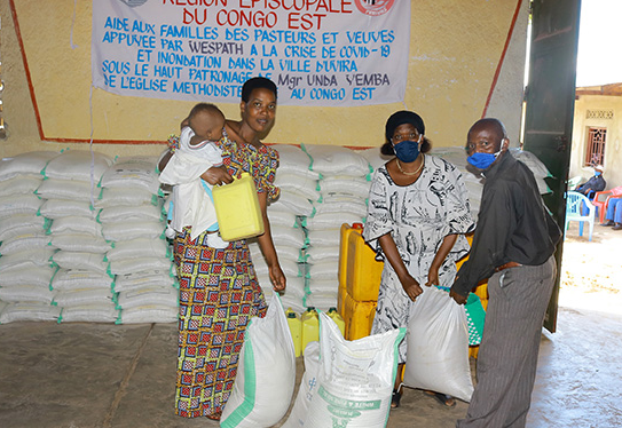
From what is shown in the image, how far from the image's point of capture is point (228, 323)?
3.41 m

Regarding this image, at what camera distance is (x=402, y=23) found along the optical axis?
5.77 metres

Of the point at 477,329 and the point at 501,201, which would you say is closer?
the point at 501,201

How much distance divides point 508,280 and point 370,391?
82cm

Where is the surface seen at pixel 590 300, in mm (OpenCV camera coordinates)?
(2801, 868, 6606)

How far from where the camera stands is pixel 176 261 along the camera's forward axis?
134 inches

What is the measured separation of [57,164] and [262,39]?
2.01 metres

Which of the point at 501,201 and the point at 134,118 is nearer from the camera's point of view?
the point at 501,201

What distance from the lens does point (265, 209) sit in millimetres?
3416

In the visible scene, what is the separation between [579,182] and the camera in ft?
50.8

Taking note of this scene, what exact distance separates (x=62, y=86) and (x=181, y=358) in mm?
3260

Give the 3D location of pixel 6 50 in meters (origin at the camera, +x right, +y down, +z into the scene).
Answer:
(-2.62, -1.41, 5.59)

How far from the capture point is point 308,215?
4966 millimetres

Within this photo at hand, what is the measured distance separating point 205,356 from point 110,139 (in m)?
2.97

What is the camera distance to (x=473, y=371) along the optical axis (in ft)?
14.7

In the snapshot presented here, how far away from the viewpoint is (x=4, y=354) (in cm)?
432

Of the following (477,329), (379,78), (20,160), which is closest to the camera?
(477,329)

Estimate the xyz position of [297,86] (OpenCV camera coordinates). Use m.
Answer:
(-0.12, -1.11, 5.72)

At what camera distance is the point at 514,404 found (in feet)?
10.5

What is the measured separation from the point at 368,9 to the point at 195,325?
3.50 meters

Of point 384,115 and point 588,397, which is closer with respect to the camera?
point 588,397

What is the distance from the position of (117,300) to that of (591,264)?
686cm

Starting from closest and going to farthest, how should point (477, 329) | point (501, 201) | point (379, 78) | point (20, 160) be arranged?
point (501, 201), point (477, 329), point (20, 160), point (379, 78)
